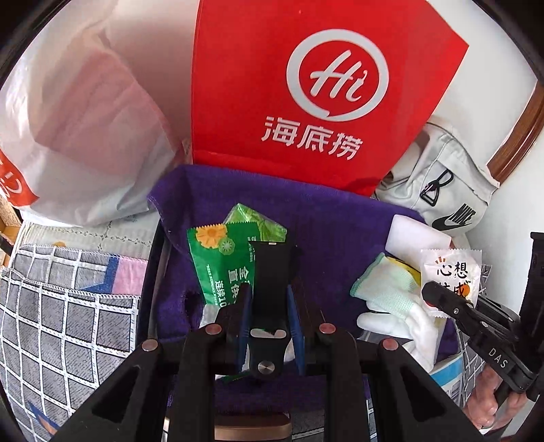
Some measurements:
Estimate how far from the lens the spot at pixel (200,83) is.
It's roughly 12.6cm from the lens.

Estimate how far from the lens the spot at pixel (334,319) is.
It's roughly 18.1cm from the lens.

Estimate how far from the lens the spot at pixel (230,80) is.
It's roughly 12.5cm from the lens.

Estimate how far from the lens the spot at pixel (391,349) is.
It's roughly 6.1cm from the lens.

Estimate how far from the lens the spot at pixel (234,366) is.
It's roughly 6.6cm from the lens.

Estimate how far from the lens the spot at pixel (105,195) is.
It's roughly 13.8cm from the lens.

